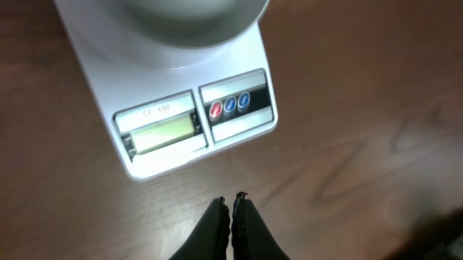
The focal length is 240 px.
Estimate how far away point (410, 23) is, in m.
0.319
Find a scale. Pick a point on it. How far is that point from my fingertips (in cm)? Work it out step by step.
Where the fingertips would meet: pixel (231, 213), depth ~ 9.5 cm
Scale: pixel (185, 98), depth ~ 20.3 cm
Forward = object depth - fingertip depth = 20.3 - 9.5 = 10.8 cm
Right of the fingertips ~ -4.0 cm
Down from the fingertips ~ -6.1 cm
Distance = sqrt(forward**2 + right**2 + down**2) = sqrt(10.8**2 + (-4.0)**2 + (-6.1)**2) = 13.0 cm
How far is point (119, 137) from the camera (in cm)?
18.9
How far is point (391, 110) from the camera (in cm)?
32.2
